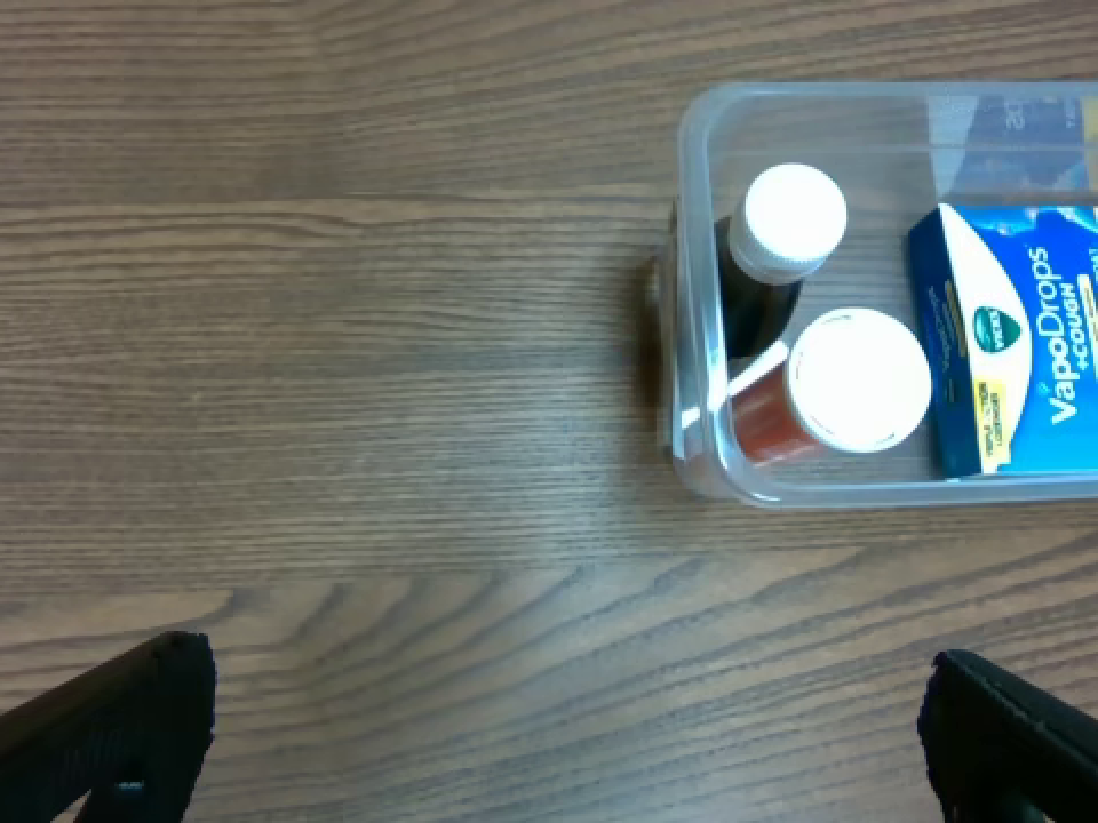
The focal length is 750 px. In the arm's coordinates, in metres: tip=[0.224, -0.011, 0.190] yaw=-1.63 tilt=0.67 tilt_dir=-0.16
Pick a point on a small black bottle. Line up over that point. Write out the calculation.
Small black bottle: pixel (778, 238)
Spot straight below the gripper: (520, 604)
Error right in the picture ~ 0.066 m
Error up in the picture ~ 0.103 m
Picture right, in the arm's axes = (cos(yaw), sin(yaw)) = (cos(-1.63), sin(-1.63)) = (-0.059, -0.998)
Picture up, in the arm's axes = (-sin(yaw), cos(yaw)) = (0.998, -0.059)
Move = error right * picture right + error up * picture up = 0.066 * (-0.059, -0.998) + 0.103 * (0.998, -0.059) = (0.099, -0.072) m
Goal = tip + move = (0.224, -0.011) + (0.099, -0.072) = (0.323, -0.083) m
Length of the move = sqrt(0.099**2 + (-0.072)**2) = 0.122 m
Already lined up (within 0.02 m)? 0.122 >= 0.02, so no
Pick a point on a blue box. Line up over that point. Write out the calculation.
Blue box: pixel (1048, 403)
Spot straight below the gripper: (520, 604)
Error right in the picture ~ 0.203 m
Error up in the picture ~ 0.078 m
Picture right, in the arm's axes = (cos(yaw), sin(yaw)) = (cos(-1.63), sin(-1.63)) = (-0.059, -0.998)
Picture up, in the arm's axes = (-sin(yaw), cos(yaw)) = (0.998, -0.059)
Move = error right * picture right + error up * picture up = 0.203 * (-0.059, -0.998) + 0.078 * (0.998, -0.059) = (0.066, -0.207) m
Goal = tip + move = (0.224, -0.011) + (0.066, -0.207) = (0.290, -0.218) m
Length of the move = sqrt(0.066**2 + (-0.207)**2) = 0.217 m
Already lined up (within 0.02 m)? 0.217 >= 0.02, so no
